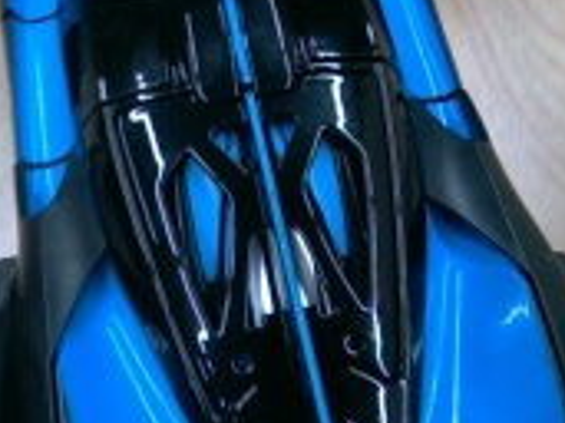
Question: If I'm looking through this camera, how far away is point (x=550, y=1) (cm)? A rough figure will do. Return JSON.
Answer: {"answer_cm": 14}

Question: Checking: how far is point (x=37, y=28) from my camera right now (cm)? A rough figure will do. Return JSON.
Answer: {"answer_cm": 9}

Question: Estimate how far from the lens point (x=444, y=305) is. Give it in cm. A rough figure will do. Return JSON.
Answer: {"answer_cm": 8}

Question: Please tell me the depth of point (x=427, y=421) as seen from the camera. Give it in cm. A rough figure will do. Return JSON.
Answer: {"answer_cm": 7}

